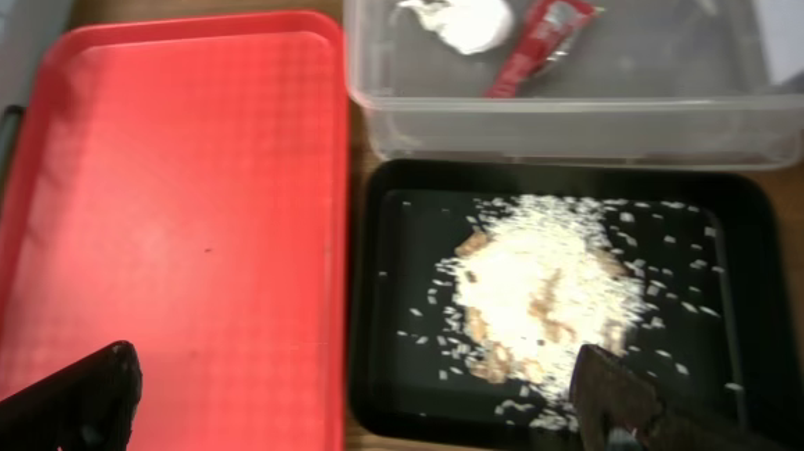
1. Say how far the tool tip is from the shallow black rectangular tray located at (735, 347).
33.5 centimetres.
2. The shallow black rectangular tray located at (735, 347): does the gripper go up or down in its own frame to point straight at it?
Down.
